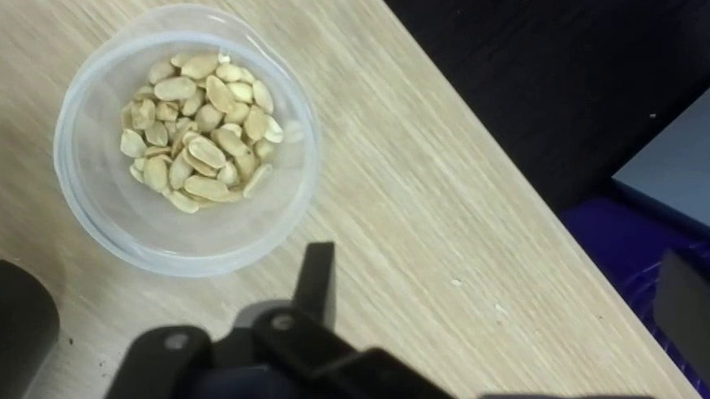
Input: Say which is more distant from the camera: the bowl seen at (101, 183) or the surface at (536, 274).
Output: surface at (536, 274)
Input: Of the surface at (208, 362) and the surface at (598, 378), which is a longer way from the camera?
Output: surface at (598, 378)
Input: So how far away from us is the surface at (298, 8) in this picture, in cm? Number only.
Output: 26.8
